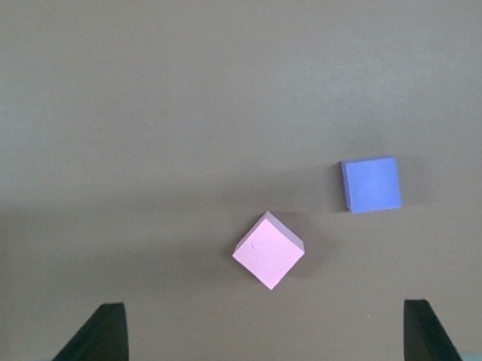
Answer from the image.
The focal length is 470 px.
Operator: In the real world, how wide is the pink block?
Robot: 6.6 cm
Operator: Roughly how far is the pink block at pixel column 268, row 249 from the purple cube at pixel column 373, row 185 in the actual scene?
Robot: 14.3 cm
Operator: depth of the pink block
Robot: 55.1 cm
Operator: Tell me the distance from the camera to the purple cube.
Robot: 54.7 cm
